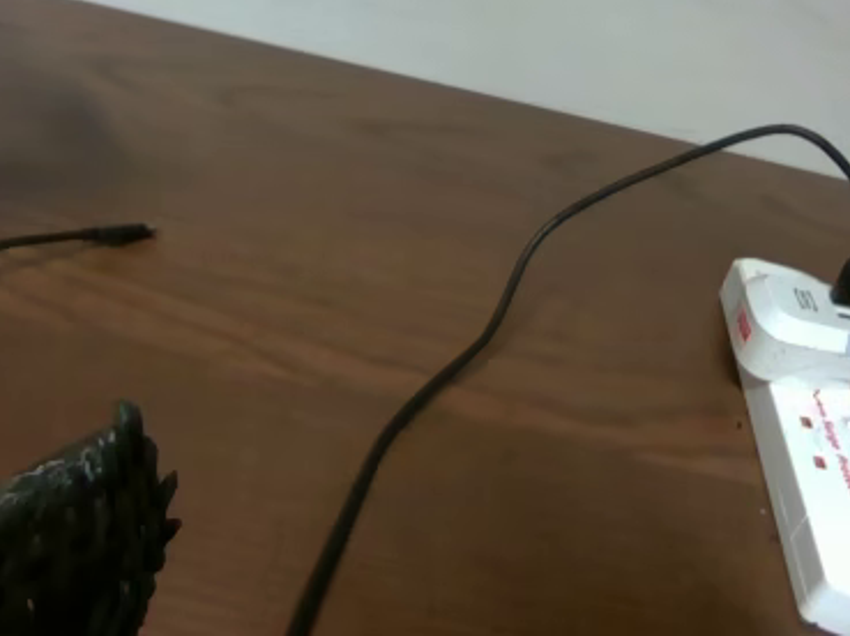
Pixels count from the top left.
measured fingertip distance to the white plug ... 27.9 centimetres
